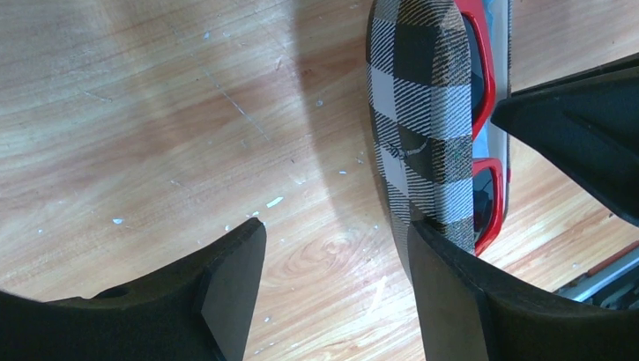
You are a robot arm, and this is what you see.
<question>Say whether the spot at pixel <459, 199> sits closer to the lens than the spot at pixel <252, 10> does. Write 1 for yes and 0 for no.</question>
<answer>1</answer>
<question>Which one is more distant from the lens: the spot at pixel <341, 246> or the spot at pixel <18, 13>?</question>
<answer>spot at pixel <341, 246></answer>
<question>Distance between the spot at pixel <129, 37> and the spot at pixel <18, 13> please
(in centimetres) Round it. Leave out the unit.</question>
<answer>3</answer>
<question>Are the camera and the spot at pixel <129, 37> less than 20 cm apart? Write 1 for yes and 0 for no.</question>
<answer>1</answer>
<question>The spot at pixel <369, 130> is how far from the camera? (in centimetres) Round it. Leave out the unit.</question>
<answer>19</answer>
